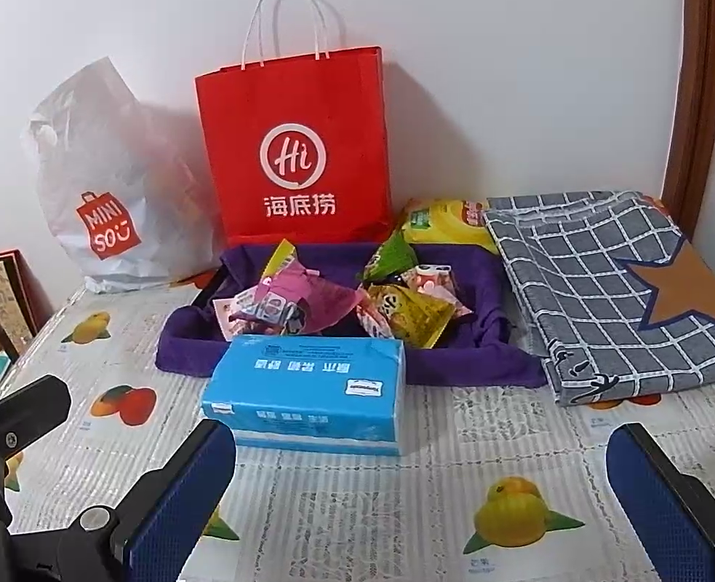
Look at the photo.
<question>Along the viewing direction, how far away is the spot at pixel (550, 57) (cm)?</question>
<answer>Roughly 51.9 cm.</answer>
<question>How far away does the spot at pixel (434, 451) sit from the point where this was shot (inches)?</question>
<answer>Roughly 13.2 in.</answer>
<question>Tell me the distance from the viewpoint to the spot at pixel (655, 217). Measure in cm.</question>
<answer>Roughly 49.3 cm.</answer>
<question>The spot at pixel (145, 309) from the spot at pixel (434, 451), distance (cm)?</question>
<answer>Roughly 42.5 cm.</answer>
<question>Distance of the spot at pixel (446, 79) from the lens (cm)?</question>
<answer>Roughly 55.7 cm.</answer>
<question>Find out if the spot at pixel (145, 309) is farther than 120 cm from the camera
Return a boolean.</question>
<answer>False</answer>
